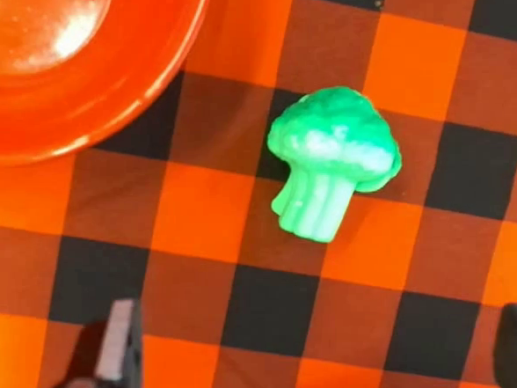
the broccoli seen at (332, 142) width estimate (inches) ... 1.7
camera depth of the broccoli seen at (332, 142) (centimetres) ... 24.1
